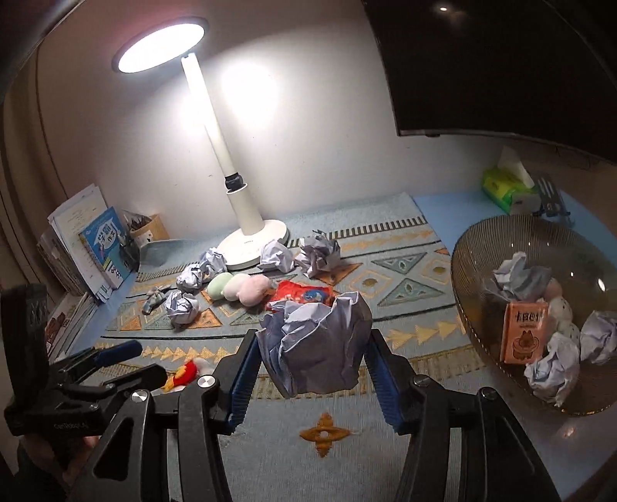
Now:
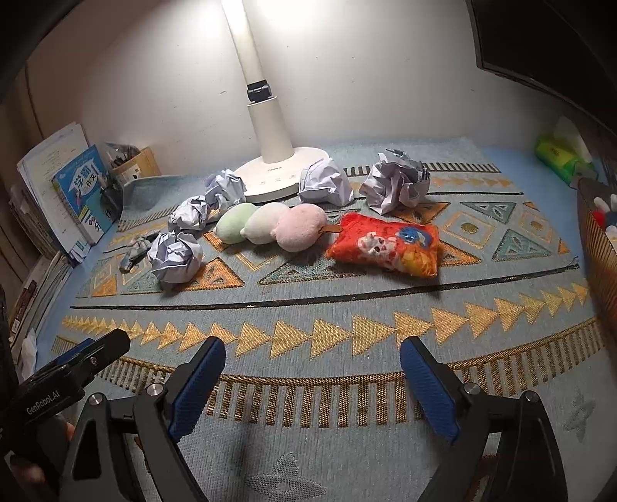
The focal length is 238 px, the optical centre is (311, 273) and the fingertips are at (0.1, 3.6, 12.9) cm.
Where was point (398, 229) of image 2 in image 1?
[304, 291]
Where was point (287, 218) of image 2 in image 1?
[245, 286]
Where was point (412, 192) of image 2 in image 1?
[322, 264]
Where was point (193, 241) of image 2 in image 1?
[192, 298]
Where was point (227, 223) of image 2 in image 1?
[213, 287]
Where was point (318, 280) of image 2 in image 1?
[261, 323]
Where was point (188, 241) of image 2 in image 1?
[190, 298]
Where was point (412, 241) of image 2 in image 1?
[309, 299]
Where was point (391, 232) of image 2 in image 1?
[299, 294]
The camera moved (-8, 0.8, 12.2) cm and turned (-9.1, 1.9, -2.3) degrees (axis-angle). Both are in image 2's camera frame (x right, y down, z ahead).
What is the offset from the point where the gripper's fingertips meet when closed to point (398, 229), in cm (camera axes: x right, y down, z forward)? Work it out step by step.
Same point in image 1: (304, 291)
Lens distortion: small
Without the rotation = (304, 291) rotated by (9.1, -1.9, 2.3) degrees = (296, 253)
Disparity in x = 296 − 398 = -102 px
Pixels from centre = 296 − 311 = -15 px
Depth = (focal length × move right − pixels from centre × move ahead) / disparity = (238 × (-8) − (-15) × 12.2) / (-102) = (-1904 − (-183)) / (-102) = -1721 / (-102) = 16.9 cm
Right of the camera ≈ 6.6 cm
Down from the camera ≈ -3.4 cm
Offset = (right, down, depth) − fingertips = (6.6, -3.4, 16.9) − (0.1, 3.6, 12.9) = (6.5, -7.0, 4.0) cm
Would the fingertips close on that exact spot? no
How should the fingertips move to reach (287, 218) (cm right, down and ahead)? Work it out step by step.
Same point in image 1: (245, 286)
Lens distortion: small
Without the rotation = (245, 286) rotated by (9.1, -1.9, 2.3) degrees = (236, 245)
Disparity in x = 236 − 287 = -51 px
Pixels from centre = 236 − 311 = -75 px
Depth = (focal length × move right − pixels from centre × move ahead) / disparity = (238 × (-8) − (-75) × 12.2) / (-51) = (-1904 − (-915)) / (-51) = -989 / (-51) = 19.4 cm
Right of the camera = (x − centre x) × depth / focal length = (287 − 311) × 19.4 / 238 = -2.0 cm
Down from the camera = (y − centre y) × depth / focal length = (218 − 273) × 19.4 / 238 = -4.5 cm
Offset = (right, down, depth) − fingertips = (-2.0, -4.5, 19.4) − (0.1, 3.6, 12.9) = (-2.1, -8.1, 6.5) cm
Would the fingertips close on that exact spot? no
